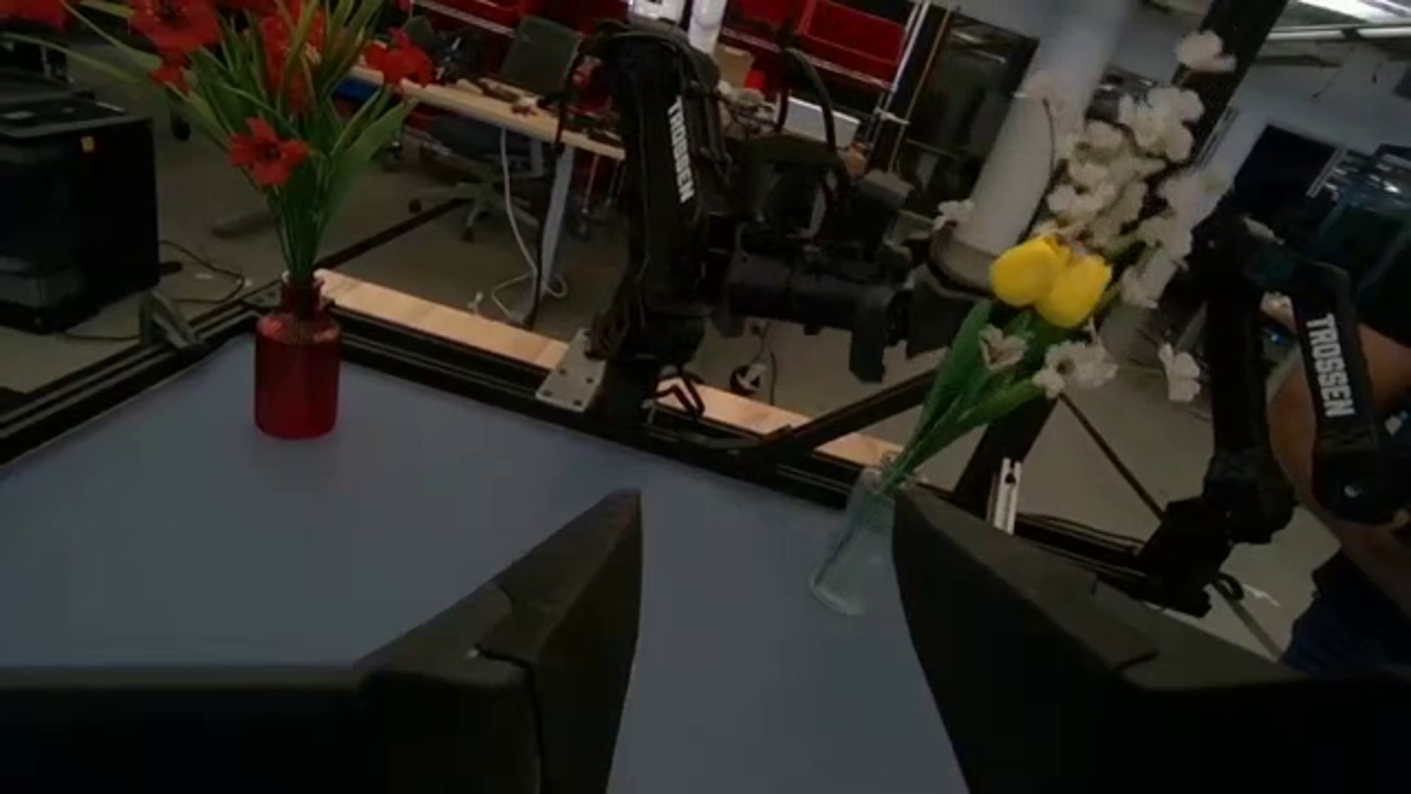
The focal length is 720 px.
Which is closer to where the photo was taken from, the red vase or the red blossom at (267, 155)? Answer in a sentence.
The red blossom is closer to the camera.
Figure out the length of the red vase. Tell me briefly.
Estimated 12.2 centimetres.
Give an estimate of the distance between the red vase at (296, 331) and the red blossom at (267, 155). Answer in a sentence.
I get 19.8 centimetres.
